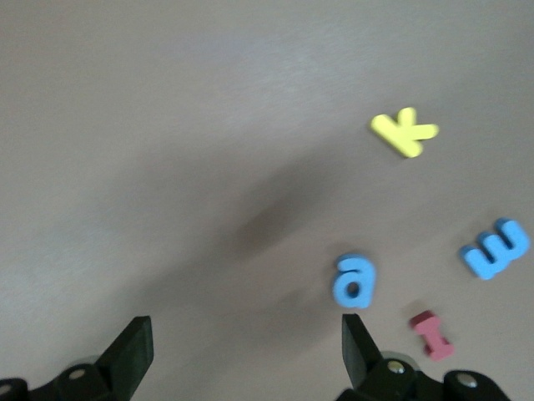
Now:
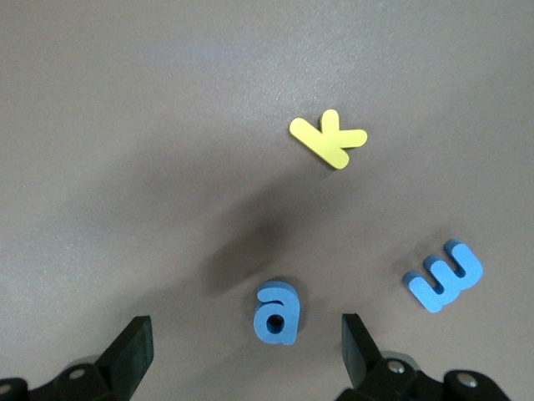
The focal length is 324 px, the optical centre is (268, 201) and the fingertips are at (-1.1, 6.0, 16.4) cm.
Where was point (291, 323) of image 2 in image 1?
[366, 289]
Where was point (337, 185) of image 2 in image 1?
[407, 171]
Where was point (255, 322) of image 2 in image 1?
[335, 289]
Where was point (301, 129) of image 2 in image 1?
[381, 123]
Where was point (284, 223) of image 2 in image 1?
[360, 204]
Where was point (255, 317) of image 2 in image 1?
[335, 284]
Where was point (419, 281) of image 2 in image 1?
[473, 253]
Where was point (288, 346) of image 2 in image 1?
[362, 309]
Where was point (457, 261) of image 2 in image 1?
[507, 236]
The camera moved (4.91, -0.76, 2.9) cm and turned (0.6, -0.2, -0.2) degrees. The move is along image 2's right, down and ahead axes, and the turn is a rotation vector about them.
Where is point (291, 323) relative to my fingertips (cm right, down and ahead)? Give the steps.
Same point in image 1: (366, 289)
Lens distortion: small
Corrected for the turn = (366, 289) rotated by (-0.6, 0.2, 0.2) degrees = (367, 293)
Shift in x = 367 - 291 = 76 px
Pixels from centre = 367 - 268 = 99 px
Depth = (focal length * move right - pixels from centre * move ahead) / shift = (324 * 4.91 - 99 * 2.9) / 76 = (1590.84 - 287.1) / 76 = 1303.74 / 76 = 17.2 cm
Right of the camera = (x - centre x) * depth / focal length = (291 - 268) * 17.2 / 324 = 1.2 cm
Down from the camera = (y - centre y) * depth / focal length = (323 - 201) * 17.2 / 324 = 6.5 cm
Offset = (right, down, depth) - fingertips = (1.2, 6.5, 17.2) - (-1.1, 6.0, 16.4) = (2.3, 0.5, 0.8) cm
Between the fingers? maybe
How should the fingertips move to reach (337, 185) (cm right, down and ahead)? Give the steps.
Same point in image 1: (407, 171)
Lens distortion: small
Corrected for the turn = (407, 171) rotated by (-0.6, 0.2, 0.2) degrees = (408, 175)
Shift in x = 408 - 337 = 71 px
Pixels from centre = 408 - 268 = 140 px
Depth = (focal length * move right - pixels from centre * move ahead) / shift = (324 * 4.91 - 140 * 2.9) / 71 = (1590.84 - 406) / 71 = 1184.84 / 71 = 16.7 cm
Right of the camera = (x - centre x) * depth / focal length = (337 - 268) * 16.7 / 324 = 3.6 cm
Down from the camera = (y - centre y) * depth / focal length = (185 - 201) * 16.7 / 324 = -0.8 cm
Offset = (right, down, depth) - fingertips = (3.6, -0.8, 16.7) - (-1.1, 6.0, 16.4) = (4.7, -6.8, 0.3) cm
Between the fingers? no
